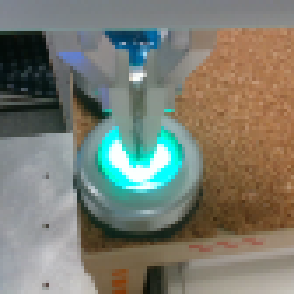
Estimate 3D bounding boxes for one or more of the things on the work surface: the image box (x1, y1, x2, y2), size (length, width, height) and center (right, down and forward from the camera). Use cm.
silver round push light: [77, 116, 203, 234], [6.3, 5.7, 4.0], [-0.4, 1.6, 19.6] cm

